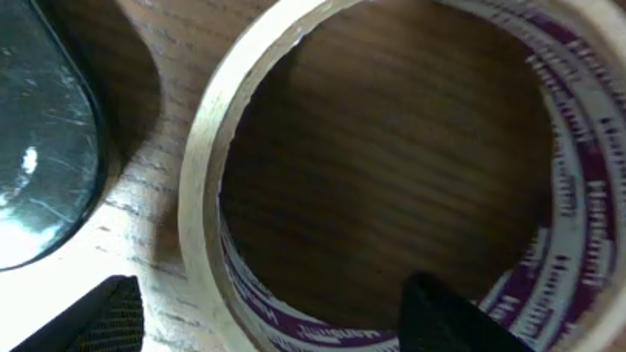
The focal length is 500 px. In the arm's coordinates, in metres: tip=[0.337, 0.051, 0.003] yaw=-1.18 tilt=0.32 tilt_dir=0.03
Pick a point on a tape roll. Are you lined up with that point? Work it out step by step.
Tape roll: at (598, 207)
Where the gripper would land: (264, 311)
Gap right in the image ≈ 0.068 m
Gap up in the image ≈ 0.018 m
Image right, in the arm's axes = (cos(yaw), sin(yaw)) = (cos(-1.18), sin(-1.18)) = (0.381, -0.925)
Image up, in the arm's axes = (-sin(yaw), cos(yaw)) = (0.925, 0.381)
Move = gap right × image right + gap up × image up = 0.068 × (0.381, -0.925) + 0.018 × (0.925, 0.381) = (0.043, -0.056) m
Target = tip + move = (0.337, 0.051) + (0.043, -0.056) = (0.380, -0.005) m
Length of the move = √(0.043² + (-0.056)²) = 0.071 m
Lined up (within 0.02 m)? 0.071 ≥ 0.02, so no
